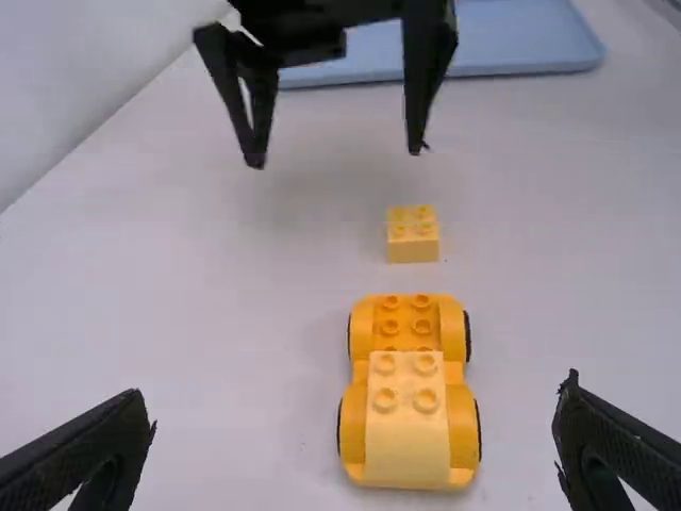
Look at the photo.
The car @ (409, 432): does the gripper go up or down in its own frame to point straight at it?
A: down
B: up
A

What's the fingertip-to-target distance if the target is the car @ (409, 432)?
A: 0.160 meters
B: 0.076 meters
B

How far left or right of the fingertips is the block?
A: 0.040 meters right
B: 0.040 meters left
A

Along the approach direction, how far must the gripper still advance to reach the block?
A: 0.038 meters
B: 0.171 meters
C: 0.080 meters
B

